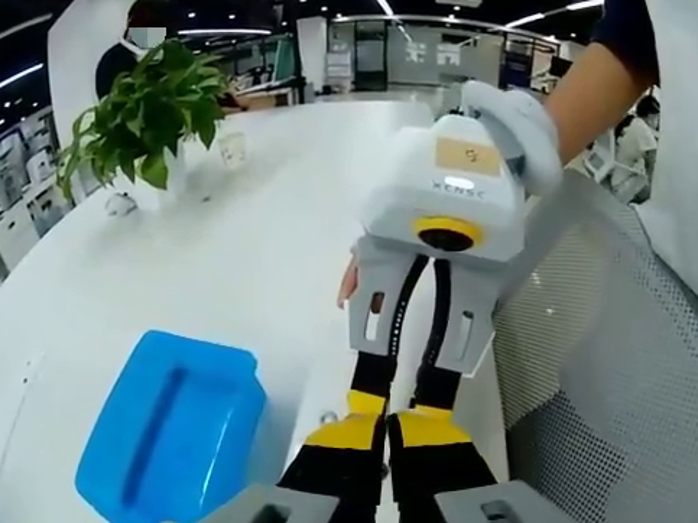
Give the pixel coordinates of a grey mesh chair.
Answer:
(626, 361)

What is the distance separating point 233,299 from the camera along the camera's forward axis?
0.330 m

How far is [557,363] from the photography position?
0.213 metres

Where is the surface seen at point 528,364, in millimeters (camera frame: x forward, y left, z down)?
(241, -169, 98)

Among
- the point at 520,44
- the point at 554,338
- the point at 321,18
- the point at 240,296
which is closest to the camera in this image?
the point at 554,338

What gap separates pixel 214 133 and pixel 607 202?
661 mm

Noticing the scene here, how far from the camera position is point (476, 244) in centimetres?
11.7

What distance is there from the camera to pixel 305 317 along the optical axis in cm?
30.4

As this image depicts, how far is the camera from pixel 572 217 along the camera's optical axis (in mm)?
227

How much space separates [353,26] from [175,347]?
21.108ft

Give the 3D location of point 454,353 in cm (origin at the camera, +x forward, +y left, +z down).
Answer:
(14.8, -5.5, 4.8)

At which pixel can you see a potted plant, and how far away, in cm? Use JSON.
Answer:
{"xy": [149, 109], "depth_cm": 38.5}

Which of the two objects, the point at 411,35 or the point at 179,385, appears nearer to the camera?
the point at 179,385

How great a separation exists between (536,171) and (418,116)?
114.3cm

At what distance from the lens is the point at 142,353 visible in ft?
0.699

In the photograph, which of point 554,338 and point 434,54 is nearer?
point 554,338

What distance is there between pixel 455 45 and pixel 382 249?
20.410ft

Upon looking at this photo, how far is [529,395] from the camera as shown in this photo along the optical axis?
224mm

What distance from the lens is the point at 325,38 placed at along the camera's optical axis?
482.0 cm
